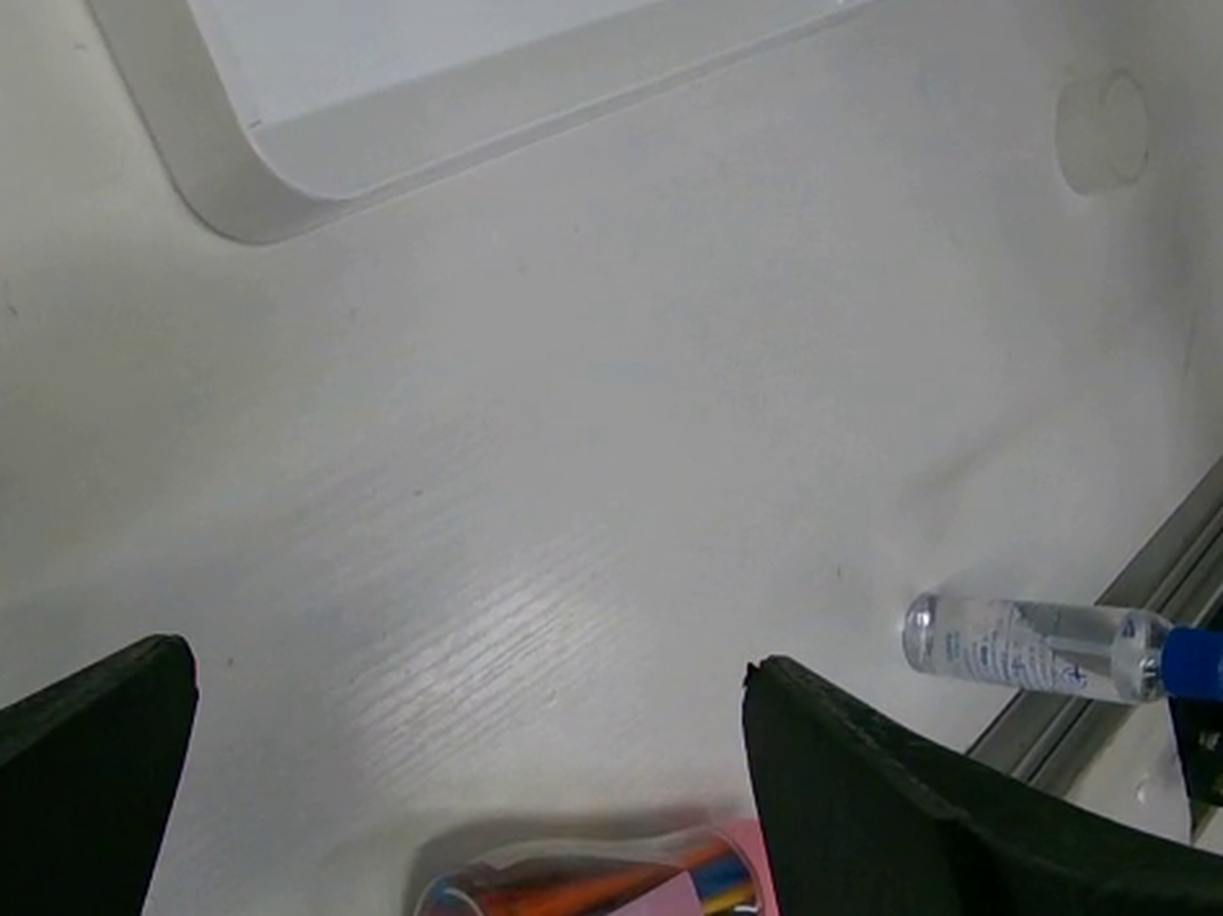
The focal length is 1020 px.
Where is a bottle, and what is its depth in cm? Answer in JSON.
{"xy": [1063, 650], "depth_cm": 34.5}
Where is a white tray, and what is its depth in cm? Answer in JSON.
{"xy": [316, 71], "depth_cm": 24.1}
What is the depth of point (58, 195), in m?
0.211
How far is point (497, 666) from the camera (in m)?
0.281
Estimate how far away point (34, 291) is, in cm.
20.9
